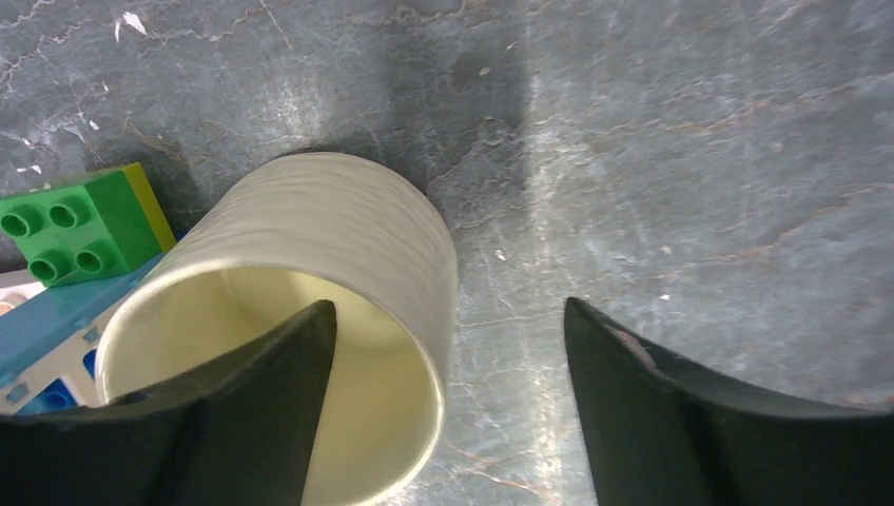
Compute the distance along the gripper's forward axis from the finger tips to the green toy block. Give it in m. Roughly is fine. Digits only.
=> 0.02
sideways move needed to align with the cream ceramic mug, in m? Roughly is fine.
=> left: 0.03
For the green toy block, what's the left/right correction for the gripper, in m? Roughly is fine.
=> left: 0.12
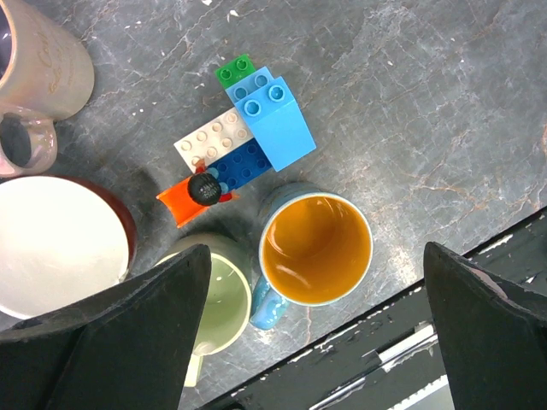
Compute the distance along the gripper's forward axis from the finger tips to the pink-beige mug. Give it in m. Roughly is fine. Digits only.
=> 0.13
sideways move needed to align with the pink-beige mug, in m? Roughly is fine.
=> left: 0.18
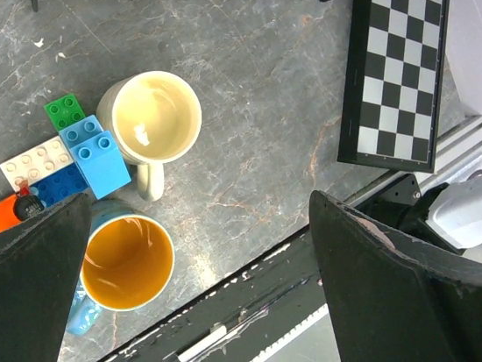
Compute the distance along the gripper's forward axis from the finger tips to the green toy block. Give it in m. Roughly is fine. Digits only.
=> 0.19
sideways move needed to align with the cream ceramic mug at pixel (149, 111), in m? Roughly is fine.
=> left: 0.06
